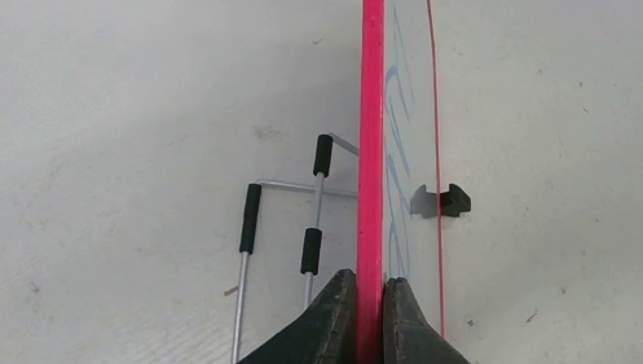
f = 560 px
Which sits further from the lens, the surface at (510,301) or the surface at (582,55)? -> surface at (582,55)
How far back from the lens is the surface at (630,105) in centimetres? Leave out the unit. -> 55.0
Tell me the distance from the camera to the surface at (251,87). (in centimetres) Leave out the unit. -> 47.7
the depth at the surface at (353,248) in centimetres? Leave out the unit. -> 43.7
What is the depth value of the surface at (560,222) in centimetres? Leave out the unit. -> 48.1
